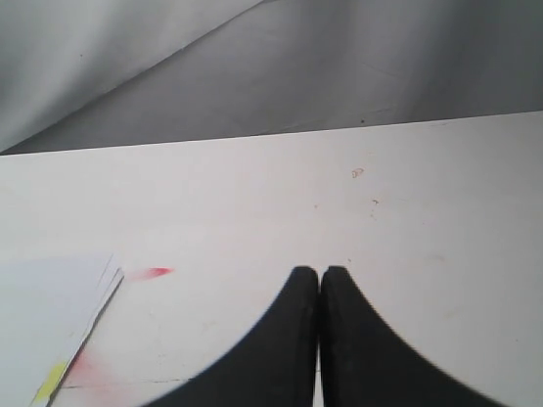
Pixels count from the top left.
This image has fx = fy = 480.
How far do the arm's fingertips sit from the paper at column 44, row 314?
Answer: Distance is 36.3 cm.
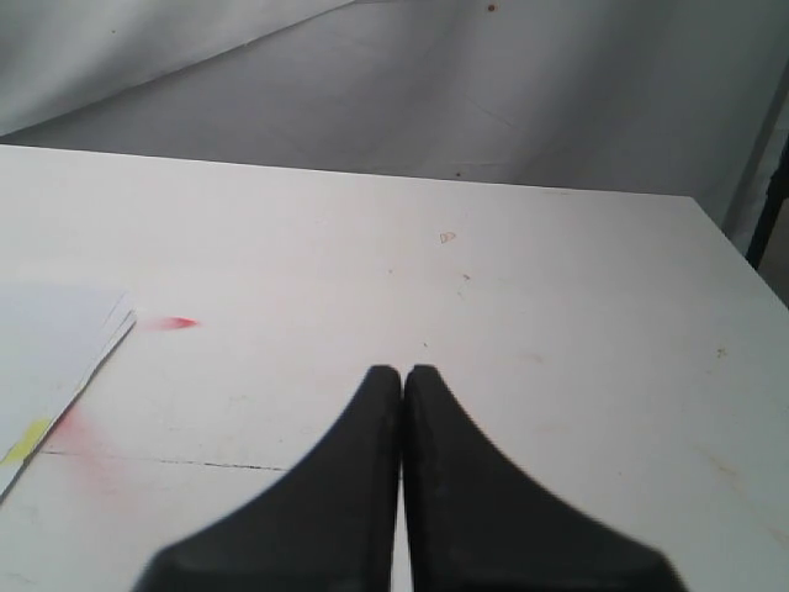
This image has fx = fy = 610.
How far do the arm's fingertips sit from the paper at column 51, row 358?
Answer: Distance is 34.7 cm.
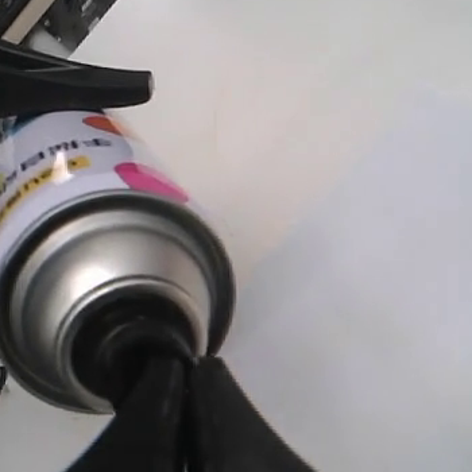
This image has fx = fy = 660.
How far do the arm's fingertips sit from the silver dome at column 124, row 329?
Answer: Distance is 2.4 cm.
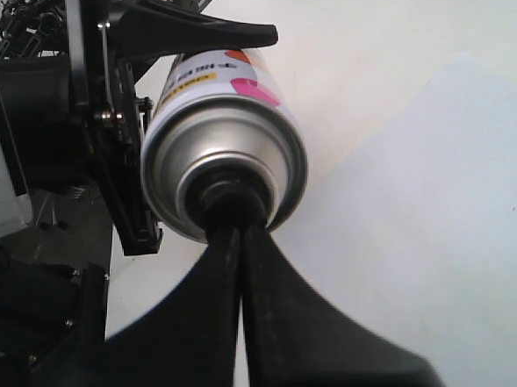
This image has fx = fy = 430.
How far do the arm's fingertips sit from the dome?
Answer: Distance is 3.7 cm.
